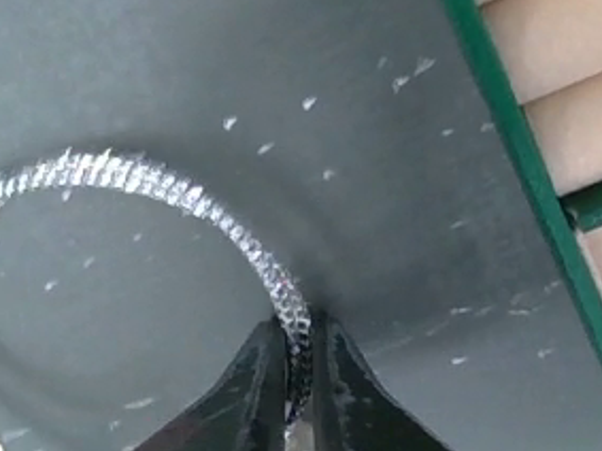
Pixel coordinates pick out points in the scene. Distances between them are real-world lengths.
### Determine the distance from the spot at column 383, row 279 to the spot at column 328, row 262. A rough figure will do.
0.01 meters

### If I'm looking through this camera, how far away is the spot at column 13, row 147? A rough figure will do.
0.13 meters

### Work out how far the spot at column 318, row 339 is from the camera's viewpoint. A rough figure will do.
0.13 meters

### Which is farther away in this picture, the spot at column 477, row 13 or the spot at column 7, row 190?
The spot at column 7, row 190

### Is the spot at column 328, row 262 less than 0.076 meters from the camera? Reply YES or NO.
NO

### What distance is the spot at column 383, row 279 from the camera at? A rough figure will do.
0.15 meters

